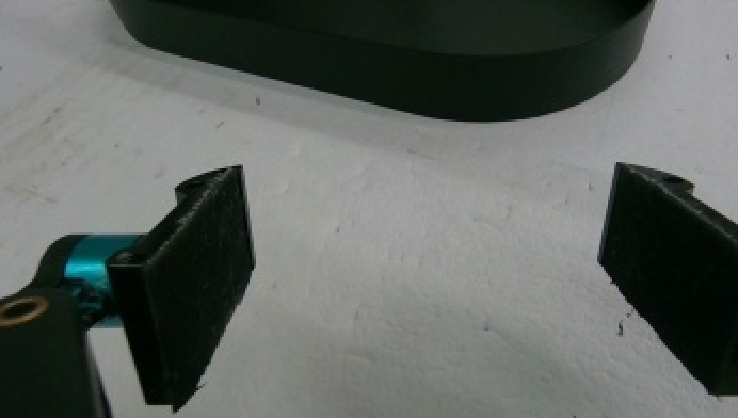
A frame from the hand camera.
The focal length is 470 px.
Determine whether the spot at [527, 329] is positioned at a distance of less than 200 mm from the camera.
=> yes
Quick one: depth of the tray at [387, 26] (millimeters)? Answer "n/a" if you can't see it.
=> 233
